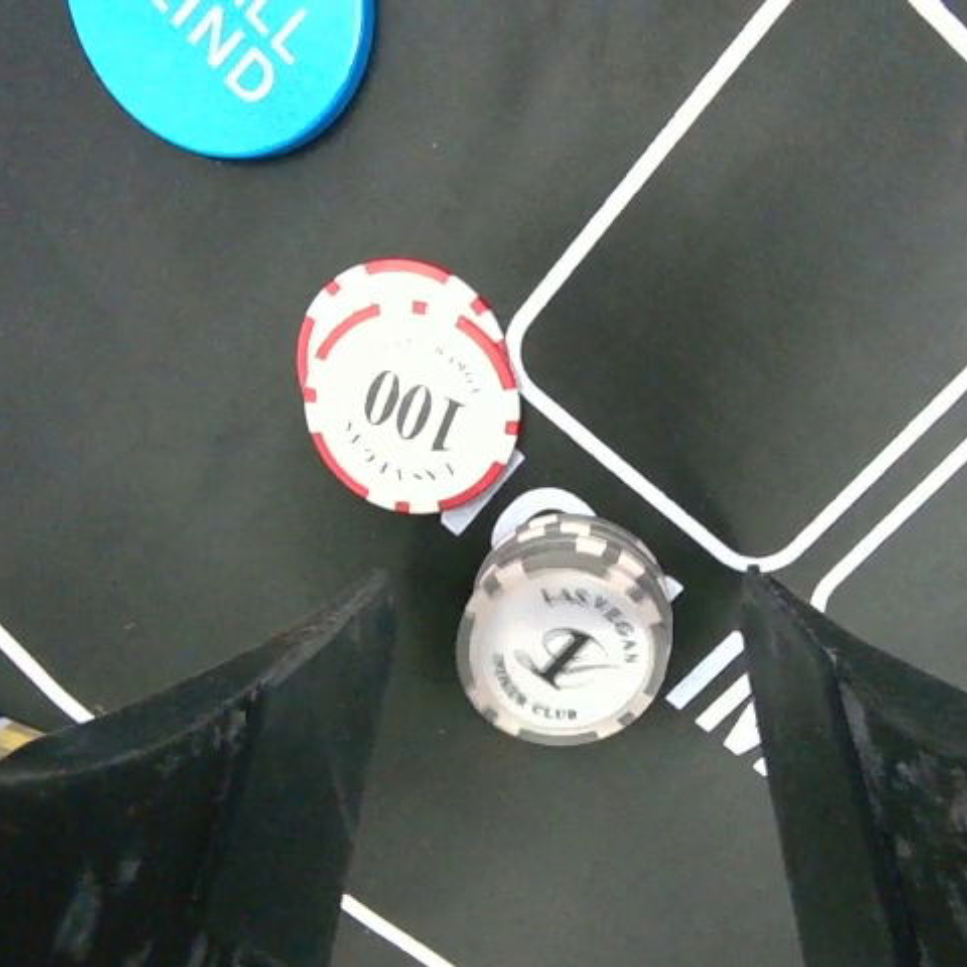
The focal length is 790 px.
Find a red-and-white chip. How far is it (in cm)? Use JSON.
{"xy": [413, 403], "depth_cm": 14.6}
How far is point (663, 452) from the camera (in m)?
0.151
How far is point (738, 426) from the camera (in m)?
0.149
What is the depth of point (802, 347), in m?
0.144
